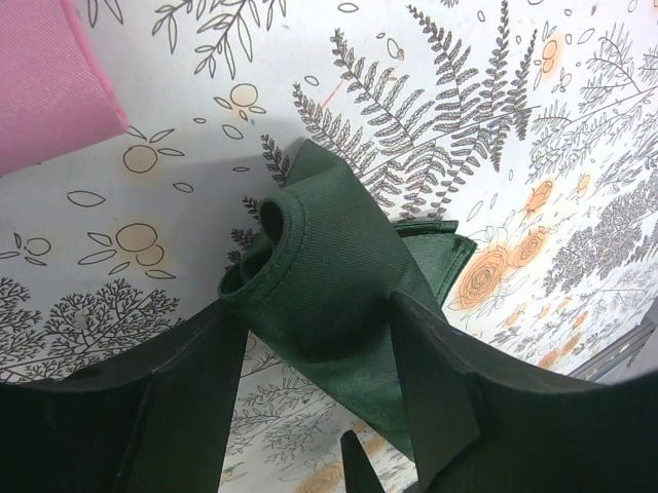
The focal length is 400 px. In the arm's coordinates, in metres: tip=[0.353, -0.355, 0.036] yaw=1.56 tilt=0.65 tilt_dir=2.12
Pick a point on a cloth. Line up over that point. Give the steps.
Cloth: at (314, 281)
Where the gripper would land: (317, 298)
Offset right in the picture ≈ -0.010 m
Offset up in the picture ≈ 0.021 m
Picture right, in the arm's axes = (cos(yaw), sin(yaw)) = (cos(1.56), sin(1.56)) = (0.011, 1.000)
Picture up, in the arm's axes = (-sin(yaw), cos(yaw)) = (-1.000, 0.011)
Move = offset right · picture right + offset up · picture up = -0.010 · (0.011, 1.000) + 0.021 · (-1.000, 0.011) = (-0.021, -0.010) m
Target = tip + move = (0.353, -0.355) + (-0.021, -0.010) = (0.332, -0.365) m
Distance to move = √((-0.021)² + (-0.010)²) = 0.023 m
Lined up before moving (within 0.02 m)? 0.023 ≥ 0.02, so no
